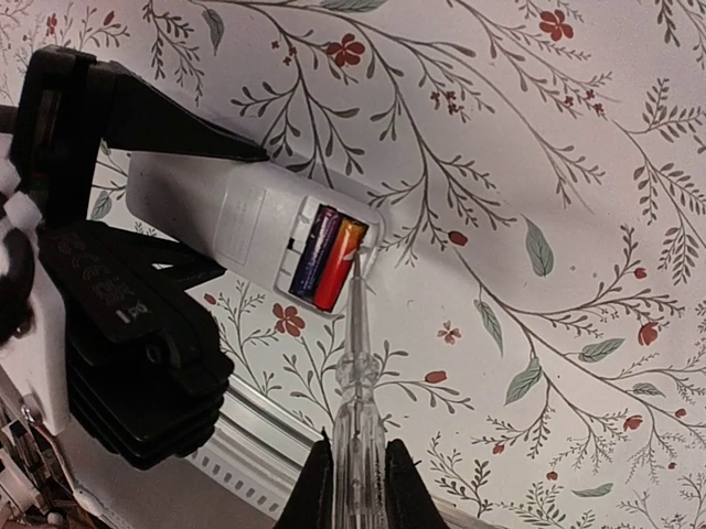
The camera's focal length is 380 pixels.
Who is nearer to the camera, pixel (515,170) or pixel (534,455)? pixel (515,170)
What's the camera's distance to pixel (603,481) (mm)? 168
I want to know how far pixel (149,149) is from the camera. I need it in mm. 104
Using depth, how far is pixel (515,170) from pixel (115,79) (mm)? 143
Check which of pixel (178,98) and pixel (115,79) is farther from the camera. pixel (178,98)
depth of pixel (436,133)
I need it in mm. 143
